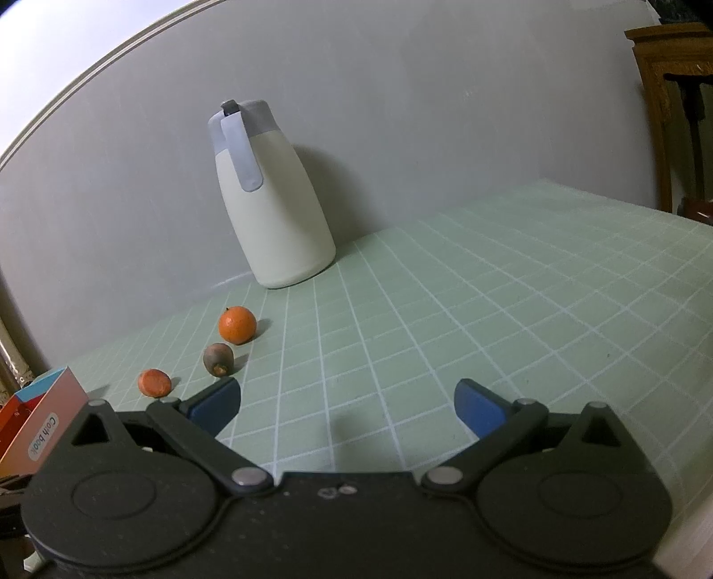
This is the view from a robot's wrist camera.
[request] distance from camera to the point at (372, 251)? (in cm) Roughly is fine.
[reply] 47 cm
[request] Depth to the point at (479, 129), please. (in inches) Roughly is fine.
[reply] 20 in
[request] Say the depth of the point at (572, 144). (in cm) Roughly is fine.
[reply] 52 cm
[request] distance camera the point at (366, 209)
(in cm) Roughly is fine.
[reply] 55 cm
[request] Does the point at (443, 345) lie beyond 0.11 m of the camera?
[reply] yes
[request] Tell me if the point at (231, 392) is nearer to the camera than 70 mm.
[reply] no
